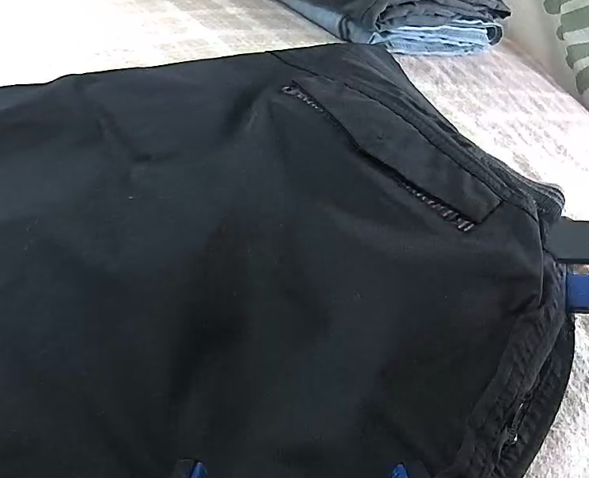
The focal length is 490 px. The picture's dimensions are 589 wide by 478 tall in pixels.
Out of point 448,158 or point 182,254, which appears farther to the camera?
point 448,158

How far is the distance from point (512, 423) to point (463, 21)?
0.392m

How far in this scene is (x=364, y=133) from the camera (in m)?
0.224

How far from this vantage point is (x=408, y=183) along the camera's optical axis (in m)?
0.212

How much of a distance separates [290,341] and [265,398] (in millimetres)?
22

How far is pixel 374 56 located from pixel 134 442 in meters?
0.260

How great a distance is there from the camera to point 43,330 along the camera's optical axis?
0.421 ft

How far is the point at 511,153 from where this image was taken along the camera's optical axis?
0.332m

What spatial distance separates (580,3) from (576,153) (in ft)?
1.089

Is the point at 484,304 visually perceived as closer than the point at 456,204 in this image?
Yes

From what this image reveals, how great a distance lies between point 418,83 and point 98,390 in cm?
31.7

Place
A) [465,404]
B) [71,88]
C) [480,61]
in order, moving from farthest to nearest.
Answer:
[480,61]
[71,88]
[465,404]

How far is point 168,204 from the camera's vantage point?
176mm

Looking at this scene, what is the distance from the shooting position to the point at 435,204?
0.686ft

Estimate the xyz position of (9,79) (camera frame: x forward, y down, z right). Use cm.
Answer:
(22.1, -9.2, -14.6)

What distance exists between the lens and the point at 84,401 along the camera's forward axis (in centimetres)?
11.9

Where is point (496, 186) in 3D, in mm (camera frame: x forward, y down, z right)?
(218, -28, 93)

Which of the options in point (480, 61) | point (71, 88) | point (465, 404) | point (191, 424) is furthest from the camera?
point (480, 61)

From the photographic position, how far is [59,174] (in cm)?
17.4

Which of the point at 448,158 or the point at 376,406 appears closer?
the point at 376,406

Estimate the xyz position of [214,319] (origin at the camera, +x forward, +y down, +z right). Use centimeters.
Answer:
(14.9, 2.4, -2.5)

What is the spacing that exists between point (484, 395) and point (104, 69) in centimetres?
24.2

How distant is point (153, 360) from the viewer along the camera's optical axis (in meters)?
0.133
